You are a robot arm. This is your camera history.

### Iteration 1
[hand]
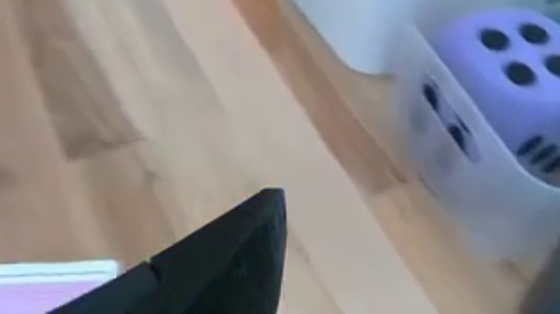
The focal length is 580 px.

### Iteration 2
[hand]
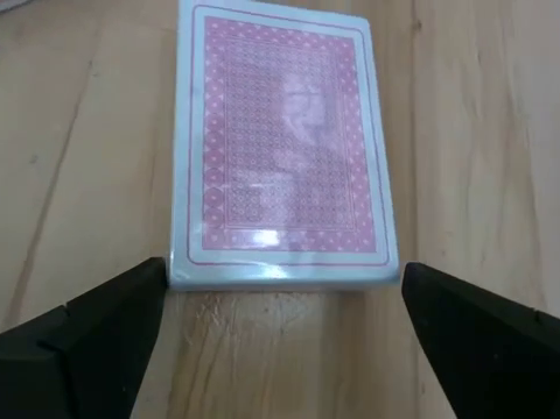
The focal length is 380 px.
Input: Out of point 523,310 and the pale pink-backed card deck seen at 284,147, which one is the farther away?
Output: The pale pink-backed card deck seen at 284,147.
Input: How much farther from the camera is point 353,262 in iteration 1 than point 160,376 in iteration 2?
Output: 19.5 cm.
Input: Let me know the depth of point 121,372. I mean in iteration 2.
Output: 7.7 cm.
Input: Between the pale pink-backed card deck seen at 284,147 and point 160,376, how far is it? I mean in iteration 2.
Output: 7.3 cm.
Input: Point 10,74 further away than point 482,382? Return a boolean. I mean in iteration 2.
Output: True
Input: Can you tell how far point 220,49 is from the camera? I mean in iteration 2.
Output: 11.3 cm.
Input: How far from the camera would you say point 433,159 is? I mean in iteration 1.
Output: 31.3 cm.
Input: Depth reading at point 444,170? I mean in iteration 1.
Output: 30.6 cm.
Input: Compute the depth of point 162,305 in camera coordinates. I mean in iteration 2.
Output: 10.1 cm.
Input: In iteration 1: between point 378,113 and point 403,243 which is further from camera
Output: Point 378,113.
